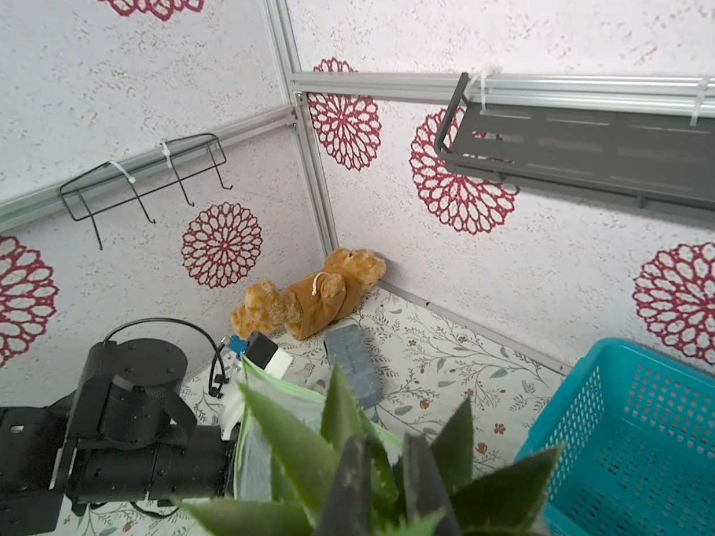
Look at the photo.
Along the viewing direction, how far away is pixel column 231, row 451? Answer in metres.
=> Roughly 0.375 m from the viewpoint.
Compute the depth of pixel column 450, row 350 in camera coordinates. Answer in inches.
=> The camera is 28.0 in from pixel column 450, row 350.
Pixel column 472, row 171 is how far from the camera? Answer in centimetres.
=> Its depth is about 49.2 cm.
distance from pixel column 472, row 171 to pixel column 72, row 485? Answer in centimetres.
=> Best guess: 48.2 cm.
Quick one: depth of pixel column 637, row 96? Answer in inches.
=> It's about 15.0 in away.
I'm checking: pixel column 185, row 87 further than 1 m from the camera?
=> nope
